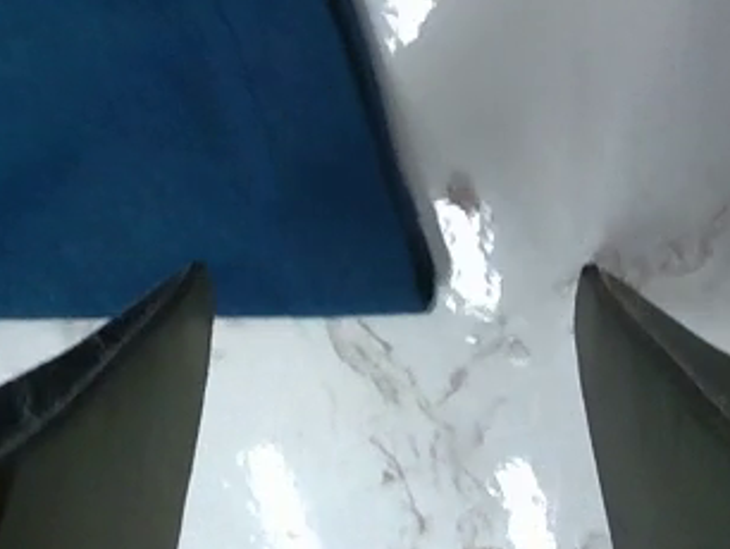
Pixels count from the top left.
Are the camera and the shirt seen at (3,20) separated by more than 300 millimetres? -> No.
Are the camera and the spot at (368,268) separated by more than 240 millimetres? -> No.
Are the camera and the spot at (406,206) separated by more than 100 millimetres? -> Yes.
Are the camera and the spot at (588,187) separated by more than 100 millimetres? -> Yes.
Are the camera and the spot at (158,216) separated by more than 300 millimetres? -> No.
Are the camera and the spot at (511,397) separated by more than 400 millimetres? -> No.
